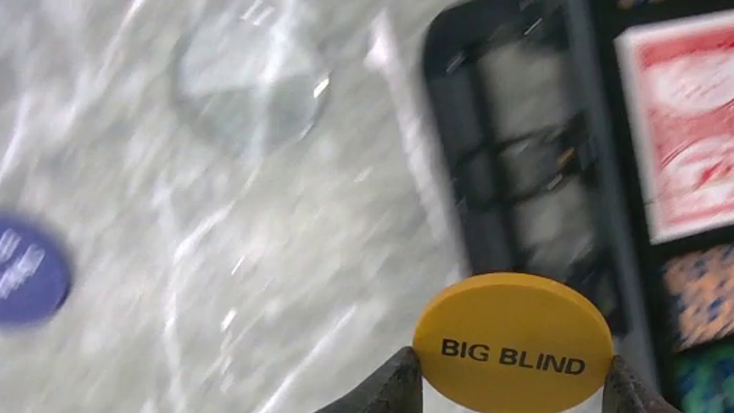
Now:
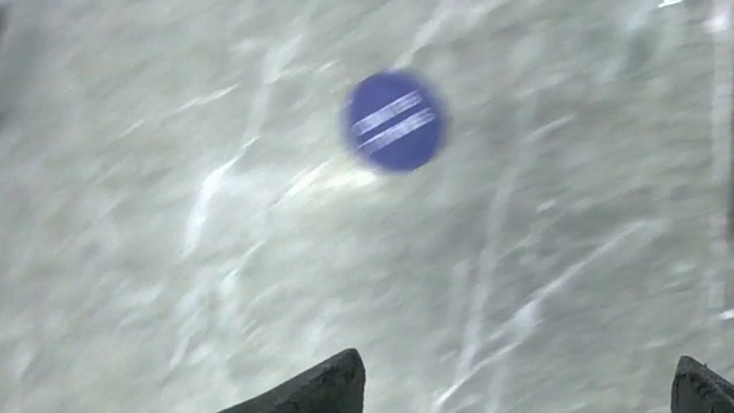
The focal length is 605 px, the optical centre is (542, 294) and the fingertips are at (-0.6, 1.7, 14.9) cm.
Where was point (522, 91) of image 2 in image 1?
[154, 196]
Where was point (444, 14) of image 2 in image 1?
[22, 131]
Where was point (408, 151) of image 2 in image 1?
[34, 299]
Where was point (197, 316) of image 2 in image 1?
out of view
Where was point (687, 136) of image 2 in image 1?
[381, 196]
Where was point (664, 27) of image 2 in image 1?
[309, 77]
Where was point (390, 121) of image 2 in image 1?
out of view
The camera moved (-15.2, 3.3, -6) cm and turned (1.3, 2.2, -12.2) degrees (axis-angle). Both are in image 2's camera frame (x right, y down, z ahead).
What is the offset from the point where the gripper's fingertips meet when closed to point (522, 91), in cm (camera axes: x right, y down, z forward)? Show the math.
In image 1: (154, 196)
Lens distortion: small
With the camera's turn undone = (154, 196) rotated by (-1.3, -2.2, 12.2) degrees = (152, 124)
Parallax in x = 152 − 522 = -370 px
Pixels from centre = 152 − 542 = -390 px
Depth = (focal length × move right − pixels from centre × move ahead) ÷ parallax = (605 × (-15.2) − (-390) × (-6)) ÷ (-370) = (-9196 − 2340) ÷ (-370) = -11536 ÷ (-370) = 31.2 cm
Right of the camera = (x − centre x) × depth ÷ focal length = (522 − 542) × 31.2 ÷ 605 = -1.0 cm
Down from the camera = (y − centre y) × depth ÷ focal length = (91 − 294) × 31.2 ÷ 605 = -10.5 cm
From the fingertips = (right, down, depth) − fingertips = (-1.0, -10.5, 31.2) − (-0.6, 1.7, 14.9) = (-0.4, -12.2, 16.3) cm
Between the fingers? no
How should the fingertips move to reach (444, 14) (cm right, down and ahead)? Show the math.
In image 1: (22, 131)
Lens distortion: small
With the camera's turn undone = (22, 131) rotated by (-1.3, -2.2, 12.2) degrees = (31, 29)
Parallax in x = 31 − 444 = -413 px
Pixels from centre = 31 − 542 = -511 px
Depth = (focal length × move right − pixels from centre × move ahead) ÷ parallax = (605 × (-15.2) − (-511) × (-6)) ÷ (-413) = (-9196 − 3066) ÷ (-413) = -12262 ÷ (-413) = 29.7 cm
Right of the camera = (x − centre x) × depth ÷ focal length = (444 − 542) × 29.7 ÷ 605 = -4.8 cm
Down from the camera = (y − centre y) × depth ÷ focal length = (14 − 294) × 29.7 ÷ 605 = -13.7 cm
From the fingertips = (right, down, depth) − fingertips = (-4.8, -13.7, 29.7) − (-0.6, 1.7, 14.9) = (-4.2, -15.4, 14.8) cm
Between the fingers? no
